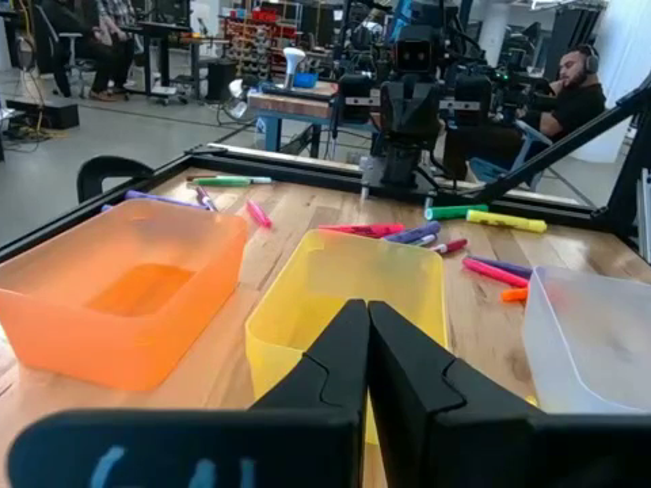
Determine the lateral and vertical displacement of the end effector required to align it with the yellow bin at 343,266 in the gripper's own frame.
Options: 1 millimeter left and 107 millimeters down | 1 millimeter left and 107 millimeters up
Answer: 1 millimeter left and 107 millimeters down
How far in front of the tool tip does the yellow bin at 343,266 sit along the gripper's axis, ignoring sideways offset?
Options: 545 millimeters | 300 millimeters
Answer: 300 millimeters
